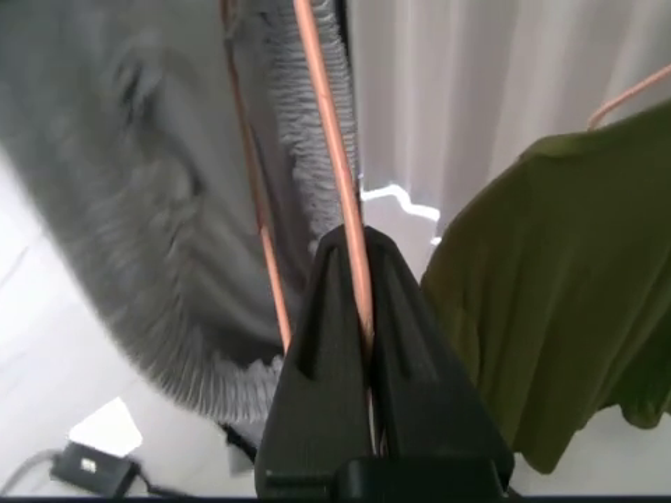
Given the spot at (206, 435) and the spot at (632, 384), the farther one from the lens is the spot at (206, 435).
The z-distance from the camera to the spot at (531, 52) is 42.9 in.
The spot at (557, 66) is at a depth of 41.3 in.
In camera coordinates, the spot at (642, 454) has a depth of 41.8 in.
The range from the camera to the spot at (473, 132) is 51.9 in.
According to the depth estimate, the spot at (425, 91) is 53.1 in from the camera.
